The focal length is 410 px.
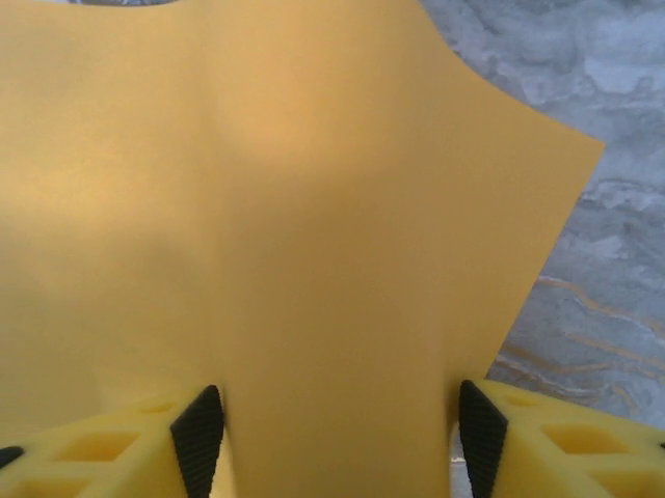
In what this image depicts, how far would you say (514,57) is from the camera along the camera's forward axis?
3.16 inches

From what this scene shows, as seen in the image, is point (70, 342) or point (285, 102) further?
point (70, 342)

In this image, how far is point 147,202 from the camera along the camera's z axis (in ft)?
0.323

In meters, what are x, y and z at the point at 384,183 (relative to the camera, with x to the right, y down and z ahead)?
(0.011, -0.014, 0.087)

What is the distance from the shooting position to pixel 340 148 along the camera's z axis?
0.285 ft

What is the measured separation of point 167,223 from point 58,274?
0.036m

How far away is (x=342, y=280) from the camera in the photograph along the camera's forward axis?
3.61 inches

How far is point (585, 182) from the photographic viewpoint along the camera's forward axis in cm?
8.2

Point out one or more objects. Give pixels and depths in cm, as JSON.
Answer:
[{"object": "paper", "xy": [312, 208], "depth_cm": 9.0}]

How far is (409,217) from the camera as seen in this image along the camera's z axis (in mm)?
87

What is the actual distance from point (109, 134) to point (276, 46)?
46 mm

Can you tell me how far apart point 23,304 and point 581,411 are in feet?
0.448

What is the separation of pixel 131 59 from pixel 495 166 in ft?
0.277

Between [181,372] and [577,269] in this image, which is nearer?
[577,269]

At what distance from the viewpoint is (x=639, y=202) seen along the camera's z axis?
81mm

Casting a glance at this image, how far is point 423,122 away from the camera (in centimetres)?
8.3

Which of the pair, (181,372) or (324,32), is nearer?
(324,32)

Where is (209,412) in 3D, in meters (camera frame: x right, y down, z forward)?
(-0.027, 0.035, 0.088)
